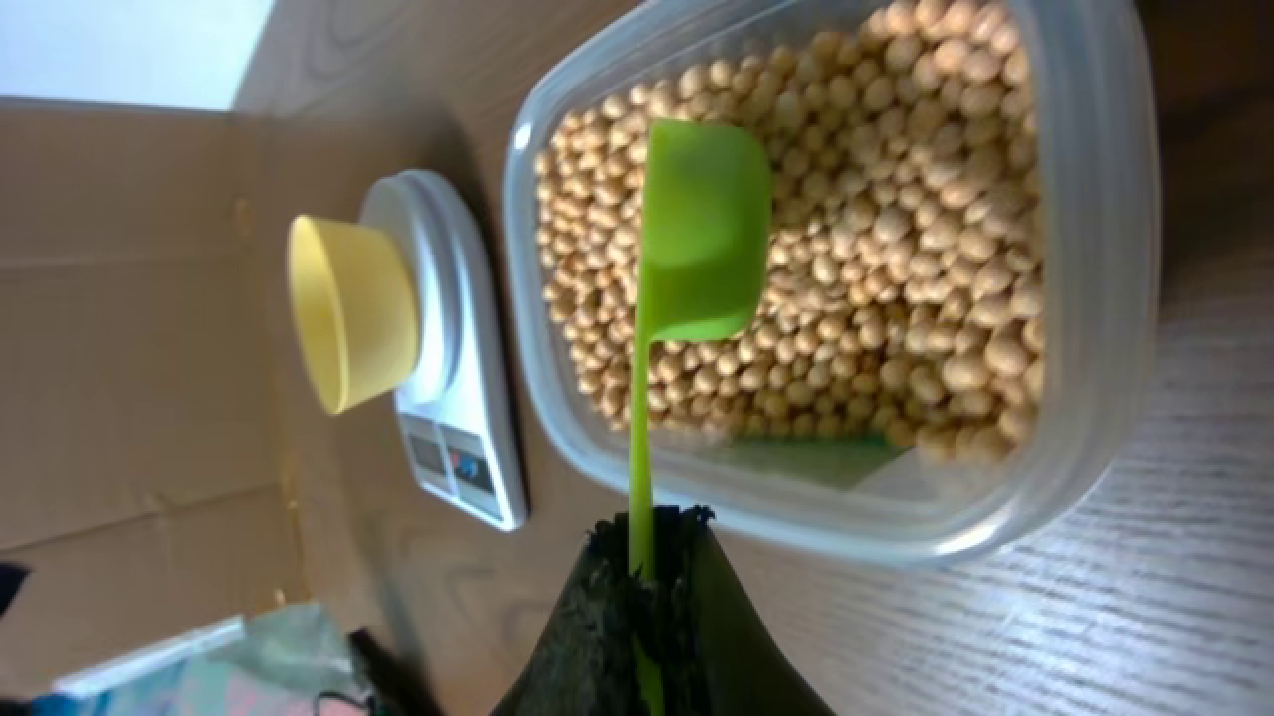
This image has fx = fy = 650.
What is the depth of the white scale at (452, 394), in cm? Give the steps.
Real size ~ 21.6 cm
Opposite edges: (411, 172), (476, 516)
Apparent size = sqrt((476 - 411)**2 + (516 - 172)**2) = 350 px
Distance from the camera = focal length * real size / apparent size = 650 * 21.6 / 350 = 40.1 cm
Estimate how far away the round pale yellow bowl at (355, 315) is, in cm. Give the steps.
Real size ~ 10.0 cm
Opposite edges: (342, 224), (367, 399)
Apparent size = sqrt((367 - 342)**2 + (399 - 224)**2) = 177 px
Distance from the camera = focal length * real size / apparent size = 650 * 10.0 / 177 = 36.7 cm
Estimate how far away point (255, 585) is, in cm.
105.3
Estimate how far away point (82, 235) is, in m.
0.92
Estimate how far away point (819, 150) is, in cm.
14.0
